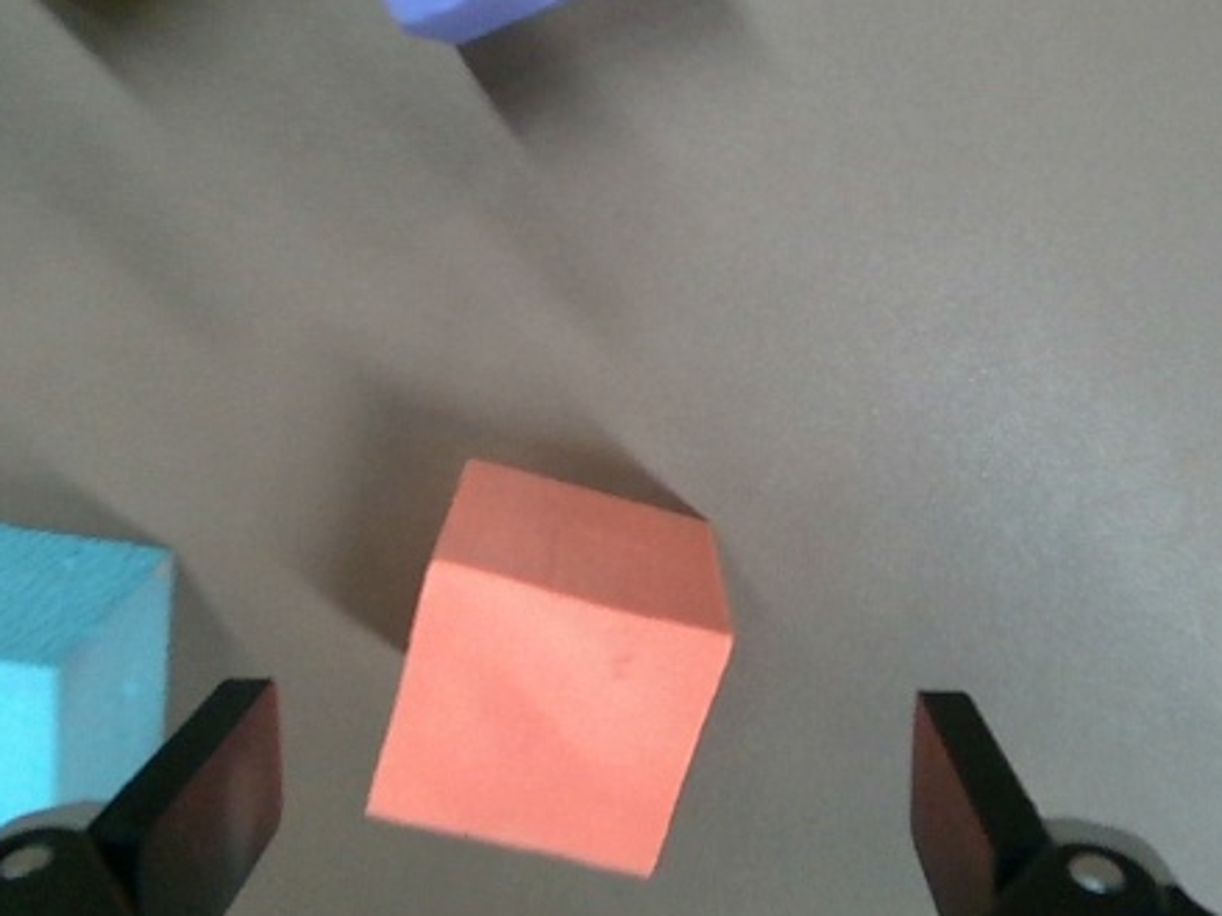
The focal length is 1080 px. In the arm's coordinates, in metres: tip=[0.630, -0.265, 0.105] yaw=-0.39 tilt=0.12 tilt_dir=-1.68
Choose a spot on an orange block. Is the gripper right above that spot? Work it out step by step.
Orange block: at (574, 616)
Spot straight below the gripper: (605, 582)
Error right in the picture ≈ -0.006 m
Error up in the picture ≈ -0.004 m
Picture right, in the arm's axes = (cos(yaw), sin(yaw)) = (cos(-0.39), sin(-0.39)) = (0.925, -0.380)
Picture up, in the arm's axes = (-sin(yaw), cos(yaw)) = (0.380, 0.925)
Move = error right × picture right + error up × picture up = -0.006 × (0.925, -0.380) + (-0.004) × (0.380, 0.925) = (-0.007, -0.001) m
Target = tip + move = (0.630, -0.265) + (-0.007, -0.001) = (0.623, -0.266) m
Distance to move = √((-0.007)² + (-0.001)²) = 0.007 m
Lined up (within 0.02 m)? 0.007 < 0.02, so yes
